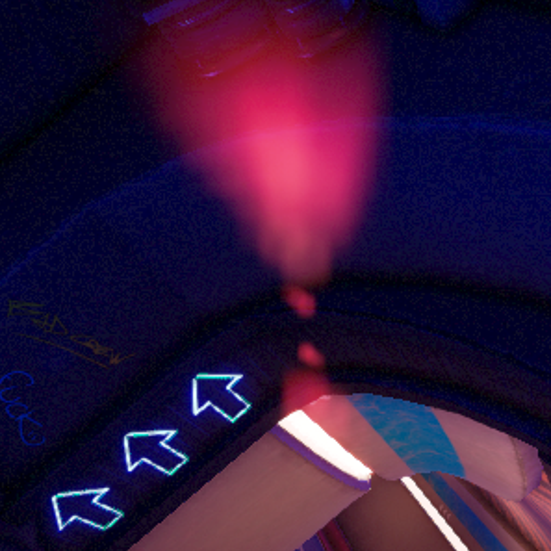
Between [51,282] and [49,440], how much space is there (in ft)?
8.59

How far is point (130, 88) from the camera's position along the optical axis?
8.58m

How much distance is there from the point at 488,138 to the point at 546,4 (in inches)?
42.1

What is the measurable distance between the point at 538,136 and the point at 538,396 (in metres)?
3.83

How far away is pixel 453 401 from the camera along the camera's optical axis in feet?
27.6

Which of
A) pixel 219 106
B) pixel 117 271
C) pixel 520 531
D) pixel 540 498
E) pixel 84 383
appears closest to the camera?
pixel 219 106

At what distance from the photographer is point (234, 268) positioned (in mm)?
8023

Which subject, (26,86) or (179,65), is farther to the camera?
(26,86)

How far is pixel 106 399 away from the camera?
28.5 feet

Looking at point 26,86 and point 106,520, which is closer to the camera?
point 26,86

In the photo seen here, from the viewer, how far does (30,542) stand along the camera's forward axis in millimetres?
8871

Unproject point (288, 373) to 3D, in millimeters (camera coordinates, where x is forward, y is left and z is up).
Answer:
(9905, -240, -1702)

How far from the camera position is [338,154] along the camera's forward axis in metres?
6.03

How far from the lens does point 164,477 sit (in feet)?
32.7

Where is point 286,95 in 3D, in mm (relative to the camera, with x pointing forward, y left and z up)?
(6404, -136, 1835)

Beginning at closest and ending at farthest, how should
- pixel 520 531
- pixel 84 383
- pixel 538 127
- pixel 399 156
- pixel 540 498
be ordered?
pixel 538 127 < pixel 399 156 < pixel 84 383 < pixel 540 498 < pixel 520 531

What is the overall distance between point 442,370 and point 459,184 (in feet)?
11.9

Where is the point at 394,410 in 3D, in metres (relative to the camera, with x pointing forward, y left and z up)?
(11.64, -2.41, -2.77)

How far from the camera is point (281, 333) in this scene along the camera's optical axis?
30.2 feet

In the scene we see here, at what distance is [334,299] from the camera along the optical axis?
7.86 metres

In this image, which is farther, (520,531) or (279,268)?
(520,531)

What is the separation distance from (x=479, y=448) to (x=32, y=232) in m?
9.10

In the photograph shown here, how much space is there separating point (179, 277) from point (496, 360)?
13.8ft
